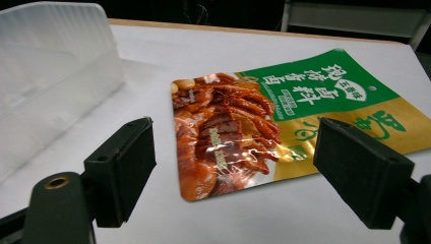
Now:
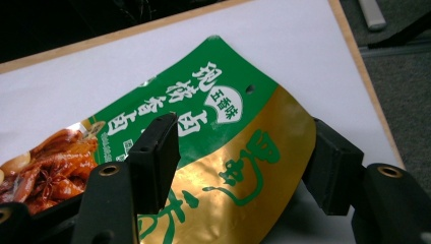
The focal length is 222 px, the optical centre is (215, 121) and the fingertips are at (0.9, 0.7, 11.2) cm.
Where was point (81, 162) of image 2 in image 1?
[250, 92]
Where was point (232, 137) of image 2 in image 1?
[359, 108]
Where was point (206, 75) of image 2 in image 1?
[334, 71]
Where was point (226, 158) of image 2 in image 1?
[356, 116]
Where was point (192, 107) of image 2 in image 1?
[326, 86]
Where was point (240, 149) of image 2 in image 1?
[367, 115]
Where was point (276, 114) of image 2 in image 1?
[399, 108]
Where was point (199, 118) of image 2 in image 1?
[332, 93]
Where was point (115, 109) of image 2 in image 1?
[263, 72]
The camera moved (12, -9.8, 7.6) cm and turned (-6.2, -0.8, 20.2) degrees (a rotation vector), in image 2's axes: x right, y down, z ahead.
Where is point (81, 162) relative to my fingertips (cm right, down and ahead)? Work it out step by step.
In image 1: (250, 92)
Lens distortion: small
Without the rotation = (250, 92) rotated by (6.2, 0.8, -20.2) degrees = (237, 56)
Shift in x = 237 - 81 = 156 px
Pixels from centre = 237 - 215 = 22 px
Depth = (focal length × move right - pixels from centre × move ahead) / shift = (222 × 12 - 22 × 7.6) / 156 = (2664 - 167.2) / 156 = 2496.8 / 156 = 16.0 cm
Right of the camera = (x - centre x) × depth / focal length = (81 - 215) × 16.0 / 222 = -9.7 cm
Down from the camera = (y - centre y) × depth / focal length = (162 - 121) × 16.0 / 222 = 3.0 cm
Offset = (right, down, depth) - fingertips = (-9.7, 3.0, 16.0) - (0.9, 0.7, 11.2) = (-10.6, 2.3, 4.8) cm
Between the fingers? no
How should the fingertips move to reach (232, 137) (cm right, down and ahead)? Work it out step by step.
In image 1: (359, 108)
Lens distortion: small
Without the rotation = (359, 108) rotated by (6.2, 0.8, -20.2) degrees = (349, 32)
Shift in x = 349 - 232 = 117 px
Pixels from centre = 349 - 215 = 134 px
Depth = (focal length × move right - pixels from centre × move ahead) / shift = (222 × 12 - 134 × 7.6) / 117 = (2664 - 1018.4) / 117 = 1645.6 / 117 = 14.1 cm
Right of the camera = (x - centre x) × depth / focal length = (232 - 215) × 14.1 / 222 = 1.1 cm
Down from the camera = (y - centre y) × depth / focal length = (137 - 121) × 14.1 / 222 = 1.0 cm
Offset = (right, down, depth) - fingertips = (1.1, 1.0, 14.1) - (0.9, 0.7, 11.2) = (0.2, 0.3, 2.9) cm
Between the fingers? no
